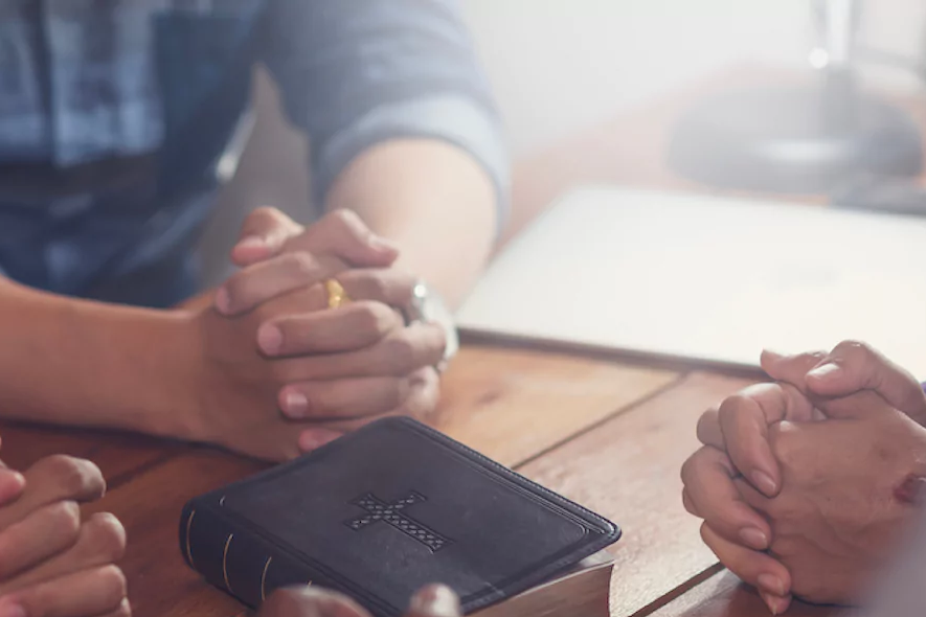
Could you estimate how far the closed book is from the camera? 90.8 cm
